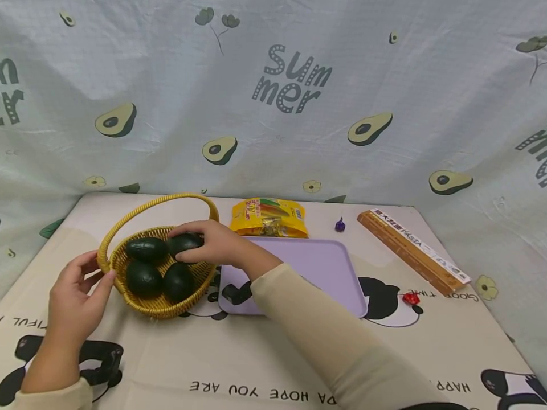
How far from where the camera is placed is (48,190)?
0.55 meters

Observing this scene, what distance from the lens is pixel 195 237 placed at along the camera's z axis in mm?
478

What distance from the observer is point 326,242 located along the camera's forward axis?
27.86 inches

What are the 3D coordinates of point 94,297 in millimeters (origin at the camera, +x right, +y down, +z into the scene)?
(-263, 152, 374)

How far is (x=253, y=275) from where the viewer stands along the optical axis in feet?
1.35

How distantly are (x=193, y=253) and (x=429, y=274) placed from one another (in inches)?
21.24

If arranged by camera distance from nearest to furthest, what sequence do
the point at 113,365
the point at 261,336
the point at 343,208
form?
the point at 113,365 < the point at 261,336 < the point at 343,208

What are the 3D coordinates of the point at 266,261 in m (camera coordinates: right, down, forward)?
(-0.012, 0.096, 0.417)

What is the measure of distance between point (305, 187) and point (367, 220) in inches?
7.65

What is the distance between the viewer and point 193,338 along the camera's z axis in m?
0.48

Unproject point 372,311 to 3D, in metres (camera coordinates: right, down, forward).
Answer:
(0.200, 0.242, 0.586)

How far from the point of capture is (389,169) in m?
0.78

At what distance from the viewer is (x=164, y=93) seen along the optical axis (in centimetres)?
56.1

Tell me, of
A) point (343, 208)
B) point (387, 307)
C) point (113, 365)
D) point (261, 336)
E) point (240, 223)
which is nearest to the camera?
point (113, 365)

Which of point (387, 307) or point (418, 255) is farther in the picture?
point (418, 255)

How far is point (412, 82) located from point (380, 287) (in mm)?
496

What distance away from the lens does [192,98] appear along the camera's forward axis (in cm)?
58.5

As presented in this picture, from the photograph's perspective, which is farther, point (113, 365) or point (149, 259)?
point (149, 259)

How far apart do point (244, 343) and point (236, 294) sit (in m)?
0.12

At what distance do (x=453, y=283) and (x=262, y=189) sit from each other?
1.663 feet

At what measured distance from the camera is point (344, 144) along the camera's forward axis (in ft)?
2.37

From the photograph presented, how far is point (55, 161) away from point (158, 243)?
295mm

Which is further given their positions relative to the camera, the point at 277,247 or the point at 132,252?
the point at 277,247
